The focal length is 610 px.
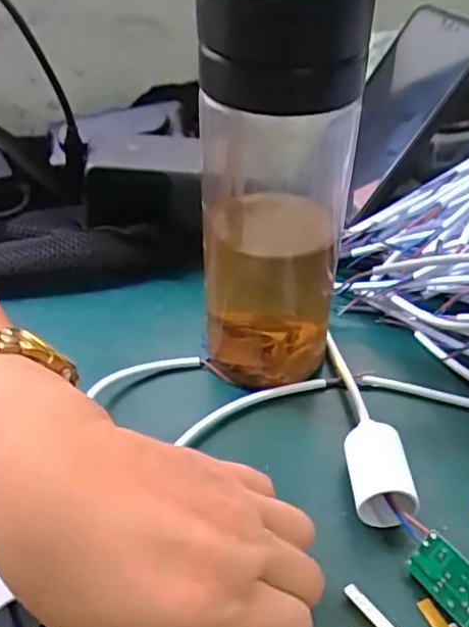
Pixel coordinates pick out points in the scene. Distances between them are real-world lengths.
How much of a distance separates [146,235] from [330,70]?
0.676 feet

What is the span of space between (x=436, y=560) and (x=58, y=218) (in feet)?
1.100

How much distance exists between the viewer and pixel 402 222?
41.1 centimetres

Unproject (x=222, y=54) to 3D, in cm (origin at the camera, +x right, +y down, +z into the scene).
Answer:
(-0.4, -9.8, 24.5)

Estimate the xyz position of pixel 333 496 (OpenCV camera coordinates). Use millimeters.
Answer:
(50, 91, 299)

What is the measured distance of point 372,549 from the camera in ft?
0.904

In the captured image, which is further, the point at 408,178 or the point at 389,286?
the point at 408,178

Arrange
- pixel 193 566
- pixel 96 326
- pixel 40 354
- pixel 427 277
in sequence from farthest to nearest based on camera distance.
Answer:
1. pixel 96 326
2. pixel 427 277
3. pixel 40 354
4. pixel 193 566

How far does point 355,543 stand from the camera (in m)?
0.278

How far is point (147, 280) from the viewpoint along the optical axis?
430mm

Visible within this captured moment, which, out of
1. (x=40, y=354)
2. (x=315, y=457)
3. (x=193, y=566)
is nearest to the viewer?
(x=193, y=566)

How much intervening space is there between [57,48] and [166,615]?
0.442m

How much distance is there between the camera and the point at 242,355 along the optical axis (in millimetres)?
346

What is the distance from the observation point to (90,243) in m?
0.422

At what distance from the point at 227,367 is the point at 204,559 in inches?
6.66

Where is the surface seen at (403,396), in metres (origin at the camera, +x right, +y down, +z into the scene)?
(0.097, 0.048, 0.349)

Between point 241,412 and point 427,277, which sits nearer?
point 241,412

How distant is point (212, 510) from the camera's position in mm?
203

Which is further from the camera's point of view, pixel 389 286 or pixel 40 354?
pixel 389 286

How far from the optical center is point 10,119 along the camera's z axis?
0.512 m

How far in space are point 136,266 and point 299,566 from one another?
0.261 m

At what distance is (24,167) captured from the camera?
47.6cm

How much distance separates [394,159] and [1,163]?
27.6cm
